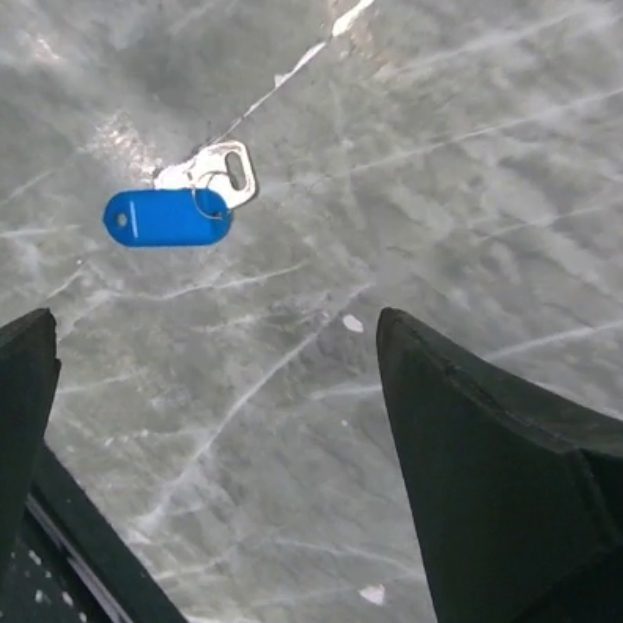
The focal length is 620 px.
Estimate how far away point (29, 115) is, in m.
0.25
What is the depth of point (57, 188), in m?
0.25
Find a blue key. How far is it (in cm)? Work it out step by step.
Location: (139, 217)
Edge pixels: (104, 217), (230, 217)
Size in the image = 230 - 104 = 126 px
Physical size: about 5.0 cm
Distance from the camera = focal length * physical size / size in the image = 620 * 5.0 / 126 = 24.6 cm
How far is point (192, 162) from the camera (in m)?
0.23
